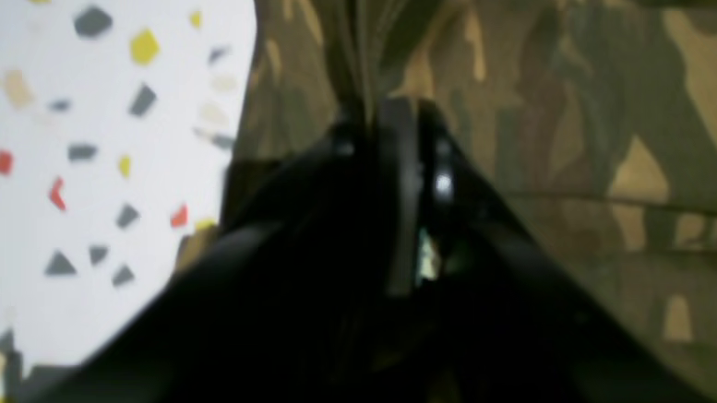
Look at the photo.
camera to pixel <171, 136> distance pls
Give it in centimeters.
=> 17.9cm
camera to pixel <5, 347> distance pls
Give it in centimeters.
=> 16.2cm
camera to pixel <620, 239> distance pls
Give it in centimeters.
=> 14.4cm
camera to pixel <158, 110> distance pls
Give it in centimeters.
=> 18.2cm
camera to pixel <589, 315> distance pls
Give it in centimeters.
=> 6.3cm
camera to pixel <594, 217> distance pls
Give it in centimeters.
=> 14.4cm
